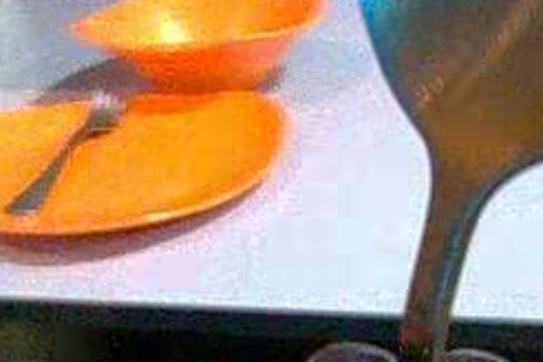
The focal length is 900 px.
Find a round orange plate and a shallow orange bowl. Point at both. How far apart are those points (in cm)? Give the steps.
Round orange plate: pixel (177, 157), depth ≈ 57.8 cm
Shallow orange bowl: pixel (157, 25), depth ≈ 75.0 cm
Offset across the image ≈ 14.9 cm
Depth offset = 75.0 − 57.8 = 17.2 cm
Distance = √(offset across the image² + depth offset²) = √(14.9² + 17.2²) = 22.8 cm
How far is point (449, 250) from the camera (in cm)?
9.9
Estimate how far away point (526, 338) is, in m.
0.401
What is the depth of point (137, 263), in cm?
46.5
